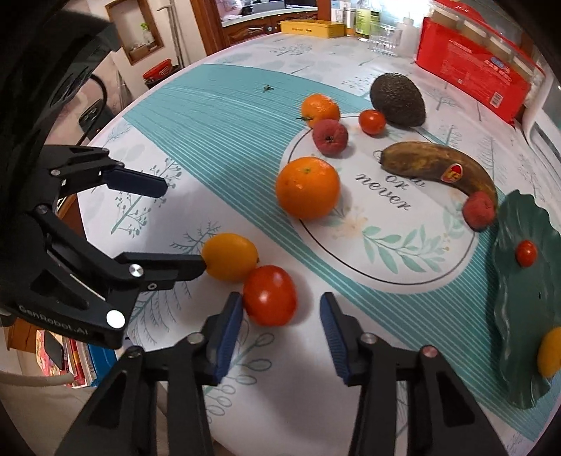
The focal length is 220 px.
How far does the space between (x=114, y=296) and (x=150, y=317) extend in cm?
9.2

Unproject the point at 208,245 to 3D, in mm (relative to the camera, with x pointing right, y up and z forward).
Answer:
(-46, -3, 131)

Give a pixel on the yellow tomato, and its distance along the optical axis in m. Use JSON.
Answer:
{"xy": [230, 257], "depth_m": 0.125}

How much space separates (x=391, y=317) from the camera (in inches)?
4.90

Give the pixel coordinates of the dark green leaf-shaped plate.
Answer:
(519,316)

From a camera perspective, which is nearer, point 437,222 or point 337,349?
point 337,349

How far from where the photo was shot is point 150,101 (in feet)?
0.993

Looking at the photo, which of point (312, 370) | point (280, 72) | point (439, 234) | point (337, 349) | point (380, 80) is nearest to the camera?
point (337, 349)

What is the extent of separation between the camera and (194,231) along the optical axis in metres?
0.165

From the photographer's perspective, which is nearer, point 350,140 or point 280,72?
point 350,140

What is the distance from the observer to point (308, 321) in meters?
0.130

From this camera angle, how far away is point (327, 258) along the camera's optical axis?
0.146 metres

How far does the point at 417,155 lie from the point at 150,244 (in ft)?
0.801

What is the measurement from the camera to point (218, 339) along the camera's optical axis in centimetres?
7.6

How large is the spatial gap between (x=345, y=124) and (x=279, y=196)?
0.135 m

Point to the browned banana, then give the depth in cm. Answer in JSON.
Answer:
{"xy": [438, 165], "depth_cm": 14.3}

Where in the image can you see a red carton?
[480,81]

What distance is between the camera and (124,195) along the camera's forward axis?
0.196 m

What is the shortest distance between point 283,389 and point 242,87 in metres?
0.362

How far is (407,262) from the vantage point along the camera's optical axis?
0.138 metres

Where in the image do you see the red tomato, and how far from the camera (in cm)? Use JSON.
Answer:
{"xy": [270, 295], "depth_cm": 11.3}

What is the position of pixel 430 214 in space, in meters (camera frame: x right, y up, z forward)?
(0.129, 0.023, 0.151)
